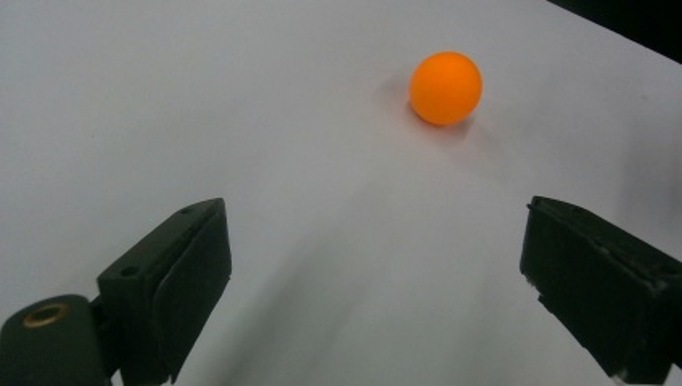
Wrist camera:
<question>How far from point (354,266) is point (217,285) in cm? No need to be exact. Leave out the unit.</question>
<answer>8</answer>
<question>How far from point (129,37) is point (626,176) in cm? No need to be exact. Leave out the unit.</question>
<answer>31</answer>
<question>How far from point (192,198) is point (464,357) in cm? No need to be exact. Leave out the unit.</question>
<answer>13</answer>
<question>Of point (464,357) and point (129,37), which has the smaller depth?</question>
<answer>point (464,357)</answer>
